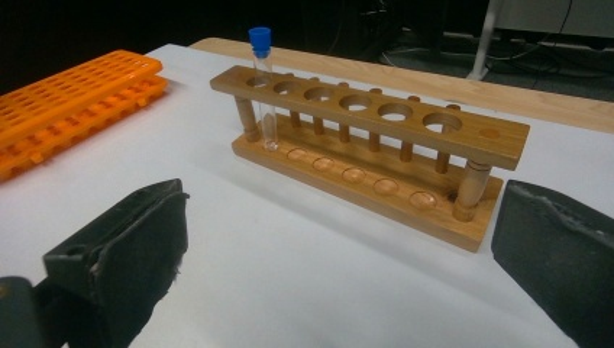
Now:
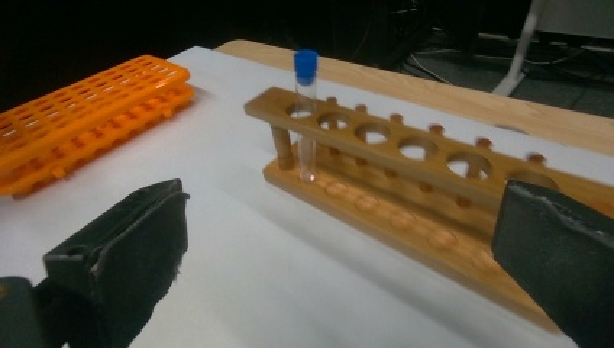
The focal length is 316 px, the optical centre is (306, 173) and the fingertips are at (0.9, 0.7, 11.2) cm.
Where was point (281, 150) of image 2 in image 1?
[246, 122]
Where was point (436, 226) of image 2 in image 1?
[382, 178]
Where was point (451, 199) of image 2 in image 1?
[395, 156]
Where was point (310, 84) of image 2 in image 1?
[266, 57]
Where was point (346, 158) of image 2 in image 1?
[307, 130]
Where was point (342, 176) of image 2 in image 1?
[302, 144]
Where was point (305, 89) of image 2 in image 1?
[262, 62]
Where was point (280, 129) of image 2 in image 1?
[243, 103]
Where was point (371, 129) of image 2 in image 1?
[319, 92]
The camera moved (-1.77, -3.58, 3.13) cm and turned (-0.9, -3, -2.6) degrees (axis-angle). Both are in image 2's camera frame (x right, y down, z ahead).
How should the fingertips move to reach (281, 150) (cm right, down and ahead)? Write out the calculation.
Match in image 1: (246, 122)
Lens distortion: small
With the camera's turn undone = (246, 122) rotated by (0.9, 3, 2.6) degrees = (265, 115)
Shift in y = 115 − 150 = -35 px
Pixels from centre = 115 − 173 = -58 px
Depth = (focal length × move down − pixels from centre × move ahead) ÷ shift = (316 × (-3.58) − (-58) × 3.13) ÷ (-35) = (-1131.28 − (-181.54)) ÷ (-35) = -949.74 ÷ (-35) = 27.1 cm
Right of the camera = (x − centre x) × depth ÷ focal length = (281 − 306) × 27.1 ÷ 316 = -2.1 cm
Down from the camera = (y − centre y) × depth ÷ focal length = (150 − 173) × 27.1 ÷ 316 = -2.0 cm
From the fingertips = (right, down, depth) − fingertips = (-2.1, -2.0, 27.1) − (0.9, 0.7, 11.2) = (-3.0, -2.7, 15.9) cm
Between the fingers? no
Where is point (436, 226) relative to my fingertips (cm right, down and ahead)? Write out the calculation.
Match in image 1: (382, 178)
Lens distortion: small
With the camera's turn undone = (382, 178) rotated by (0.9, 3, 2.6) degrees = (400, 177)
Shift in y = 177 − 226 = -49 px
Pixels from centre = 177 − 173 = 4 px
Depth = (focal length × move down − pixels from centre × move ahead) ÷ shift = (316 × (-3.58) − 4 × 3.13) ÷ (-49) = (-1131.28 − 12.52) ÷ (-49) = -1143.8 ÷ (-49) = 23.3 cm
Right of the camera = (x − centre x) × depth ÷ focal length = (436 − 306) × 23.3 ÷ 316 = 9.6 cm
Down from the camera = (y − centre y) × depth ÷ focal length = (226 − 173) × 23.3 ÷ 316 = 3.9 cm
From the fingertips = (right, down, depth) − fingertips = (9.6, 3.9, 23.3) − (0.9, 0.7, 11.2) = (8.7, 3.2, 12.1) cm
Between the fingers? no
